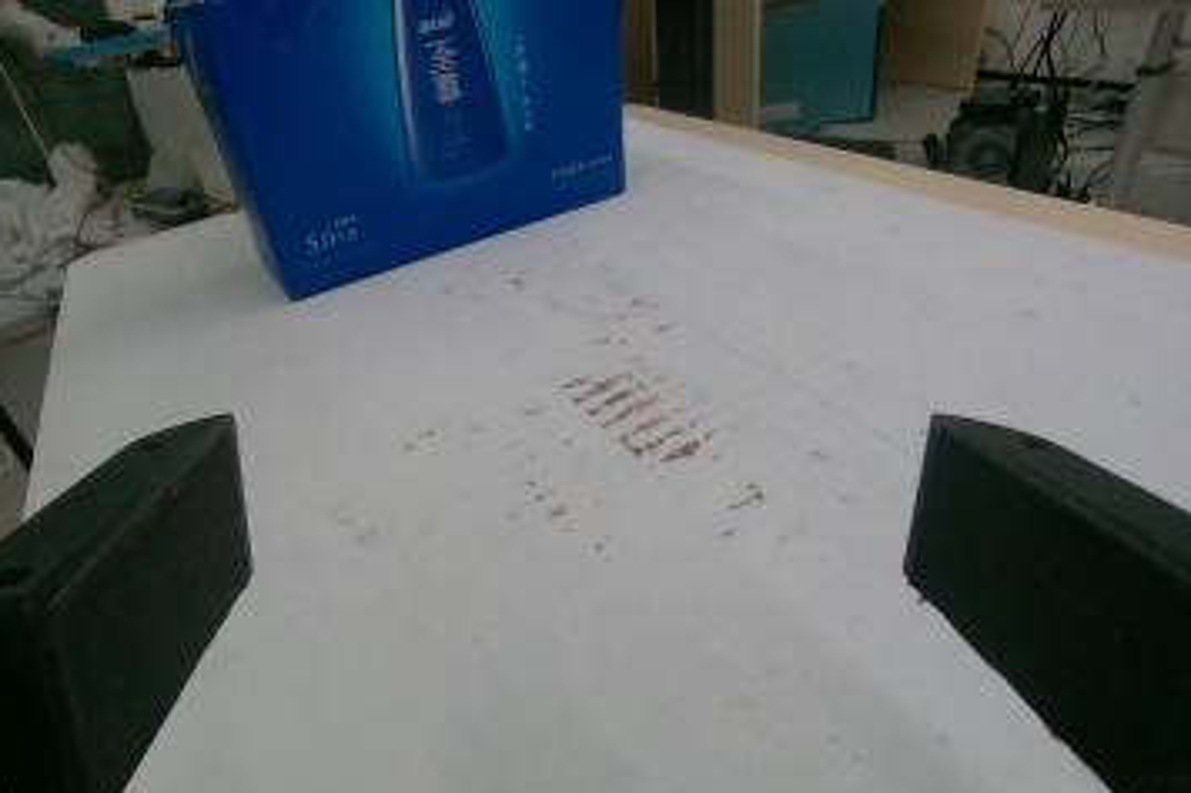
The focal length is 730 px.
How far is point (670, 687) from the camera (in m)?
0.19
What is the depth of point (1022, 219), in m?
0.40
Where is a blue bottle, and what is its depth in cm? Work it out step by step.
Position in the image: (456, 128)
Endpoints: (402, 93), (492, 80)
Span in the image = √((492 - 402)² + (93 - 80)²) = 91 px
True span ≈ 5.5 cm
Depth = focal length × true span / span in the image = 730 × 5.5 / 91 = 44.1 cm
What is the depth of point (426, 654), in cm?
21.2
